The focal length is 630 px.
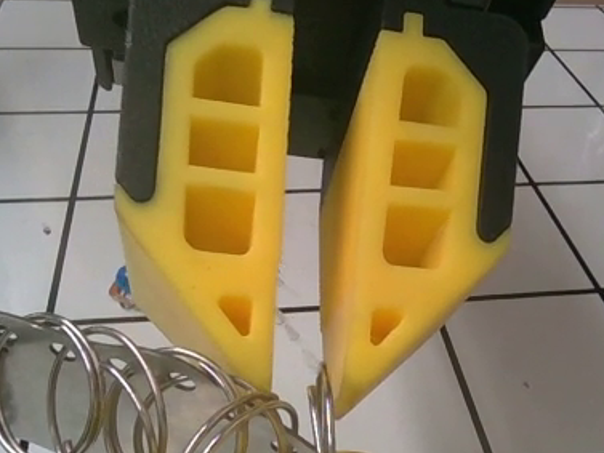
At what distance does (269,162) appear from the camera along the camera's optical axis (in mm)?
101

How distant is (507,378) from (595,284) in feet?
0.319

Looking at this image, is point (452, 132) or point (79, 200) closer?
point (452, 132)

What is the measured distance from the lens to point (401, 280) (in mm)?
100

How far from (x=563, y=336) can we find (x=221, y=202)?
0.280 meters

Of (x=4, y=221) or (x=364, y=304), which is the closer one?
(x=364, y=304)

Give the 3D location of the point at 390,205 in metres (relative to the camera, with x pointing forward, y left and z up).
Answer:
(0.101, -0.014, 0.003)

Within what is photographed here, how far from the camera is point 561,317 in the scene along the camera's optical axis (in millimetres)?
339

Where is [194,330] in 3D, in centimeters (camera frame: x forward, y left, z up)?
(9.8, 1.7, -1.6)

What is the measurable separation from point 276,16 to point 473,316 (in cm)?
26.3

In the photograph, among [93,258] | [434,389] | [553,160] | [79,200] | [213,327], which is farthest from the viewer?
[553,160]

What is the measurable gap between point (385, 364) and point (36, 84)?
46.4 centimetres

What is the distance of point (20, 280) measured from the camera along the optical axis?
33.6cm

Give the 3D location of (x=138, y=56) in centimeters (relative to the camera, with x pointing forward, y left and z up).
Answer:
(10.1, 2.5, 2.6)

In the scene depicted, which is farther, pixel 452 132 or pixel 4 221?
pixel 4 221

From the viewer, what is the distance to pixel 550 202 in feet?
1.363

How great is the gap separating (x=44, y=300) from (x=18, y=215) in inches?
2.87

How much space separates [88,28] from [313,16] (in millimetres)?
49

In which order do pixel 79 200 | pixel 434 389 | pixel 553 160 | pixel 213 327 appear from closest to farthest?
1. pixel 213 327
2. pixel 434 389
3. pixel 79 200
4. pixel 553 160

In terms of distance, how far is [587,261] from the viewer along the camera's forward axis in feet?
1.227

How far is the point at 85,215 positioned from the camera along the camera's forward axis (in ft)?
1.240

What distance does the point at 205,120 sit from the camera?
101 mm

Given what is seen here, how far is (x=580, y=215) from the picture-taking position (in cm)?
40.7
